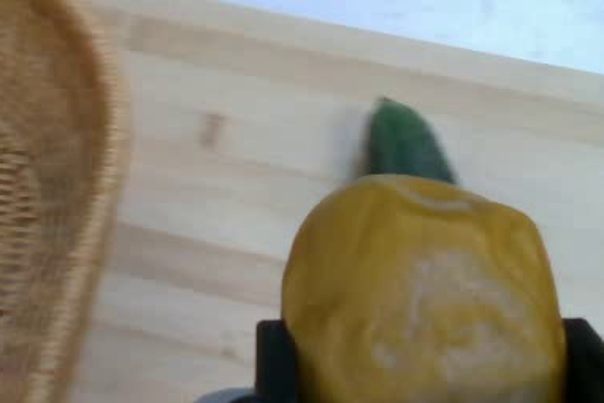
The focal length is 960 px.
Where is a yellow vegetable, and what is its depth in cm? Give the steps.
Pixel: (422, 314)
Endpoints: (298, 346), (563, 346)
Apparent size = 563 - 298 = 265 px
Physical size: about 4.5 cm
Distance from the camera = focal length * physical size / apparent size = 960 * 4.5 / 265 = 16.3 cm
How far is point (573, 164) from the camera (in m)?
0.444
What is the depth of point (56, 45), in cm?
42.7
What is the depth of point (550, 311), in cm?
16.8
